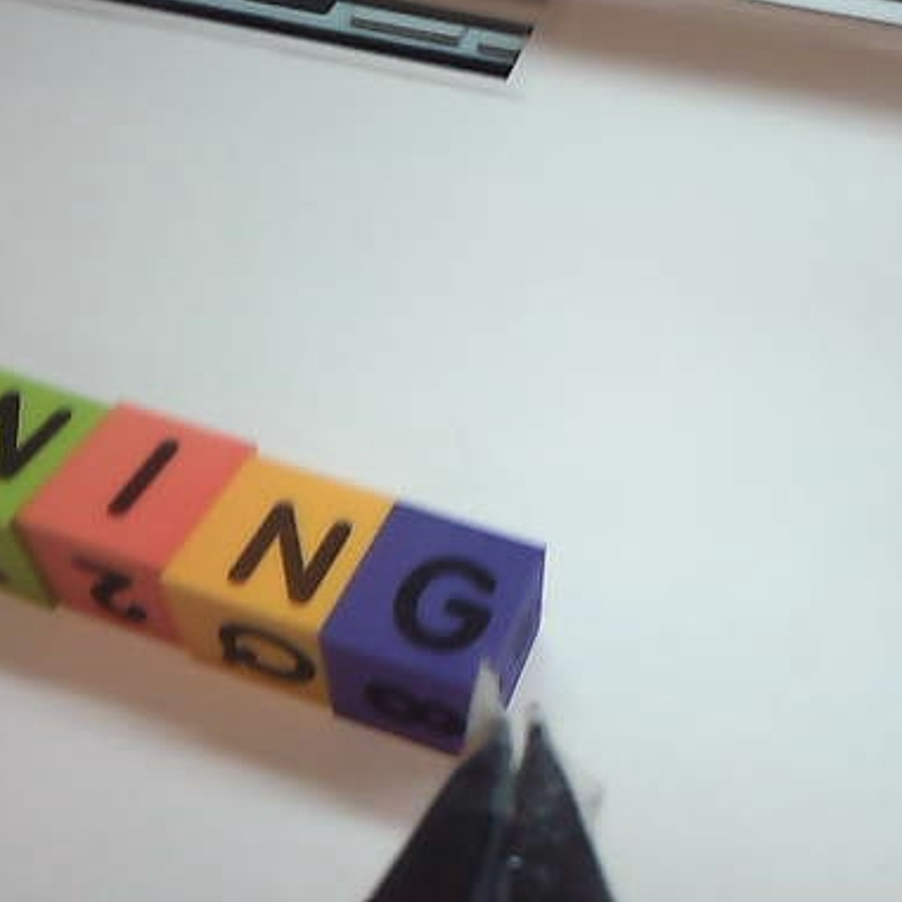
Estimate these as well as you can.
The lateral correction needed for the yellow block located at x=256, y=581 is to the left.
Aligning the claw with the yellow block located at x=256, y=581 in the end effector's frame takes 9.8 cm to the left and 14.3 cm down.
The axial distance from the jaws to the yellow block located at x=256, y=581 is 16.4 cm.
